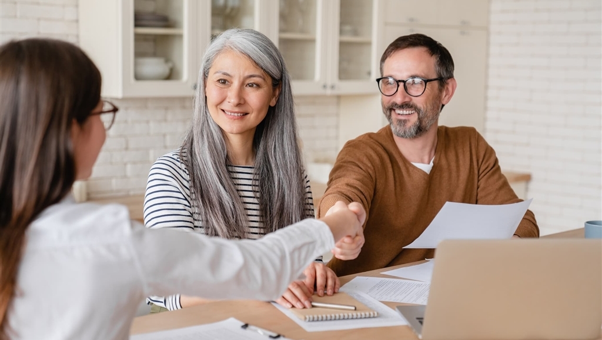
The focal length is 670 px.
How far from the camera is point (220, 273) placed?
110 cm

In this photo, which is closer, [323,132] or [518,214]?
[518,214]

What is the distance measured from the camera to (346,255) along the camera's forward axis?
1830mm

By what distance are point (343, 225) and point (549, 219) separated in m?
3.66

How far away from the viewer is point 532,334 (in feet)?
4.61

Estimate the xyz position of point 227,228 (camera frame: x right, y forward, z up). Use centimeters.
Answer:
(-23, 210, -18)

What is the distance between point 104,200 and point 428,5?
2493 millimetres

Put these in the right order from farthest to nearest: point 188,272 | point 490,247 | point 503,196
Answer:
point 503,196
point 490,247
point 188,272

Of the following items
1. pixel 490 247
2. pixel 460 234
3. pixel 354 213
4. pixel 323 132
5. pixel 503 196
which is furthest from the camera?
pixel 323 132

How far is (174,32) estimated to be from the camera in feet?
11.5

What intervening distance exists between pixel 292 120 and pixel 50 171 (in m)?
1.37

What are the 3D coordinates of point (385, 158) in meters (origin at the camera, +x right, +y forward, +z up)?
(0.31, 2.47, 0.04)

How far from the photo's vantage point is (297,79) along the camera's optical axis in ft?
13.4

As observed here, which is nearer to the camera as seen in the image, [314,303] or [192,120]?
[314,303]

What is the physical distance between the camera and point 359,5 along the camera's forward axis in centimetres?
433

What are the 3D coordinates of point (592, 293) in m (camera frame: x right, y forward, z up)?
(0.61, 1.40, -0.26)

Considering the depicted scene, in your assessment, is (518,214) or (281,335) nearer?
(281,335)

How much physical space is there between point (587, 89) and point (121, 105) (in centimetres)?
300

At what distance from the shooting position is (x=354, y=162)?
2.41m

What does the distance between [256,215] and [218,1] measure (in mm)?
1811

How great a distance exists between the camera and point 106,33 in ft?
11.0

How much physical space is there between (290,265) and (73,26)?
9.00ft

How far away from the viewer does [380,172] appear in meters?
2.44
